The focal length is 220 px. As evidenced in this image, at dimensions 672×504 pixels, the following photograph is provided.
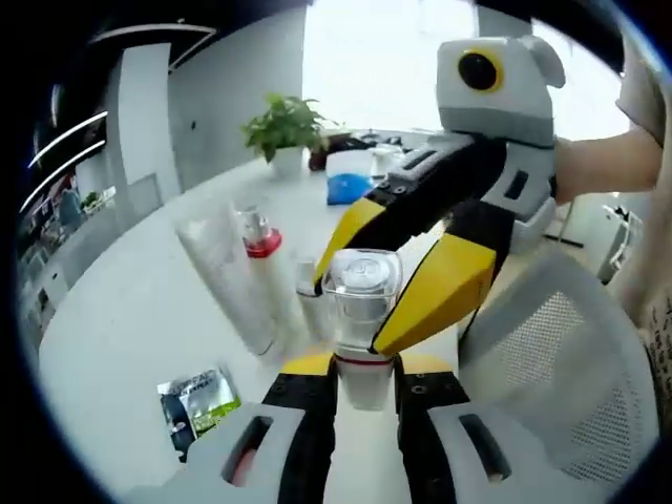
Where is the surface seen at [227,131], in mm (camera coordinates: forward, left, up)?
(2000, 1564, 1510)

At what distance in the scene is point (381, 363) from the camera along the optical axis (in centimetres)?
9.0

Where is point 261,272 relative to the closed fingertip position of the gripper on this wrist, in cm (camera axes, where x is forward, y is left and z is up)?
(6.7, 8.6, 3.7)

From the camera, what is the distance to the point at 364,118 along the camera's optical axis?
1.839m

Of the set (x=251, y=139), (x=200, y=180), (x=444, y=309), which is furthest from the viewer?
(x=200, y=180)

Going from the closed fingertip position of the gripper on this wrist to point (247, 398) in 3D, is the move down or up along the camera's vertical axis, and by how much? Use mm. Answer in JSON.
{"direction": "down", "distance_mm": 100}

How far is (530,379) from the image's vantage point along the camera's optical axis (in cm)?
14.3

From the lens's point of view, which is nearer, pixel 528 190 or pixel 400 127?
pixel 528 190

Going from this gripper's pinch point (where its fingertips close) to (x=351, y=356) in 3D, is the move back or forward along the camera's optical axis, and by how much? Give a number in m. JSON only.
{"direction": "back", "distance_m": 0.038}

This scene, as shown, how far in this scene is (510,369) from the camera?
168mm

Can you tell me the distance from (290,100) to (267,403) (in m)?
1.020

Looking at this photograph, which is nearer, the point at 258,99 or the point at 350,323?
the point at 350,323

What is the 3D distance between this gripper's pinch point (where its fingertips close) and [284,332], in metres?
0.138

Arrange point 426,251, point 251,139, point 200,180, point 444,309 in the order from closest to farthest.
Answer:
point 444,309, point 426,251, point 251,139, point 200,180

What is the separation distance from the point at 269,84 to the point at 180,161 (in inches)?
68.75

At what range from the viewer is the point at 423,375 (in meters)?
0.080

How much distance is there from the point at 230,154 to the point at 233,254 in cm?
279.1

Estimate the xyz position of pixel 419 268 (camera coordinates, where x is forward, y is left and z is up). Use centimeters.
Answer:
(7.1, -2.0, -0.3)

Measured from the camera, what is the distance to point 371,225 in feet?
0.323

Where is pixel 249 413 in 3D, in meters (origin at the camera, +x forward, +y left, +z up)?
(0.053, 0.036, -0.051)

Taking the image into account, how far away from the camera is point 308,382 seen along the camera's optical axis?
0.078 metres

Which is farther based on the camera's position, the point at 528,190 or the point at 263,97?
the point at 263,97

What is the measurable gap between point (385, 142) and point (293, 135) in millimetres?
739

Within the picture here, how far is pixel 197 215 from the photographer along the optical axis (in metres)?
0.117

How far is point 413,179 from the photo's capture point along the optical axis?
0.106 metres

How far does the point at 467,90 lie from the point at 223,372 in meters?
0.342

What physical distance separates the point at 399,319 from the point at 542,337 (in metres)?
0.193
